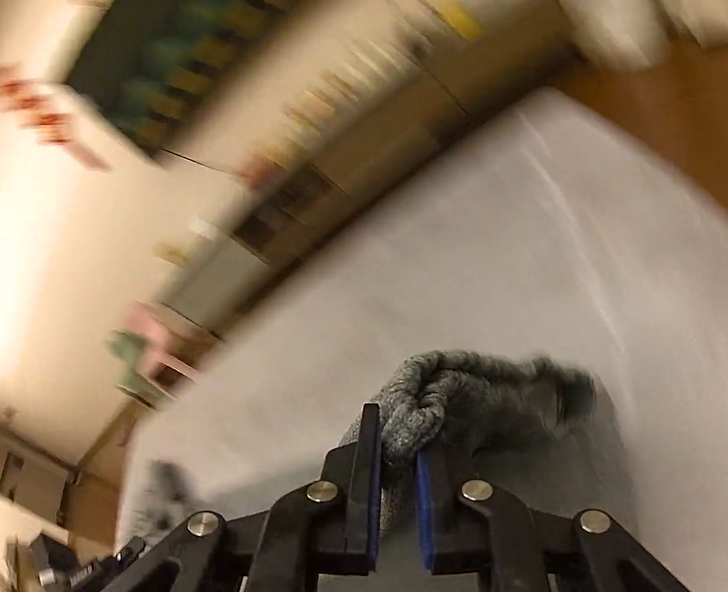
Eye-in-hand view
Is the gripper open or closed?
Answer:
The gripper is nearly closed, with a small gap between its jaws.
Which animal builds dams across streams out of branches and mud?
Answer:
The beaver
Tell me whether the tabletop near [610, 320] is closer to the camera than the blurred cabinet near [339, 156]. Return a boolean.
Answer:
True
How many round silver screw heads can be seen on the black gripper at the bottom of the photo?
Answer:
There are four round silver screw heads.
the spot at [290, 167] further than 2.7 meters from cam
Return a boolean.
Answer:
False
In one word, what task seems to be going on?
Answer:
Folding
